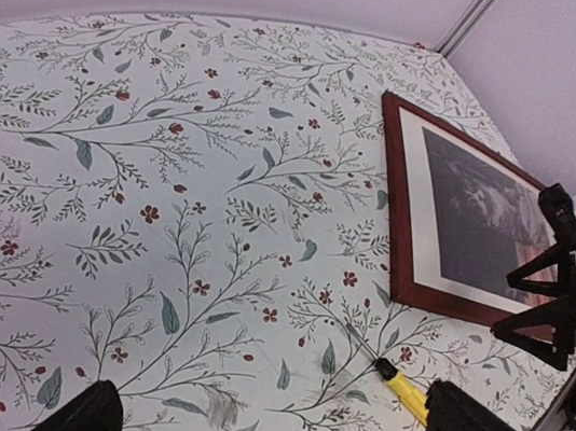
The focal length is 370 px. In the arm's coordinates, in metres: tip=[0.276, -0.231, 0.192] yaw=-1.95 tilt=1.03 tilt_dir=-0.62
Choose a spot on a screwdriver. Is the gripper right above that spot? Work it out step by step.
Screwdriver: at (410, 395)
Where the gripper would land: (180, 410)
Offset right in the image ≈ 0.201 m
Offset up in the image ≈ 0.010 m
Image right, in the arm's axes = (cos(yaw), sin(yaw)) = (cos(-1.95), sin(-1.95)) = (-0.370, -0.929)
Image up, in the arm's axes = (-sin(yaw), cos(yaw)) = (0.929, -0.370)
Move = offset right × image right + offset up × image up = 0.201 × (-0.370, -0.929) + 0.010 × (0.929, -0.370) = (-0.065, -0.190) m
Goal = tip + move = (0.276, -0.231) + (-0.065, -0.190) = (0.211, -0.421) m
Length of the move = √((-0.065)² + (-0.190)²) = 0.201 m
Lined up (within 0.02 m)? 0.201 ≥ 0.02, so no
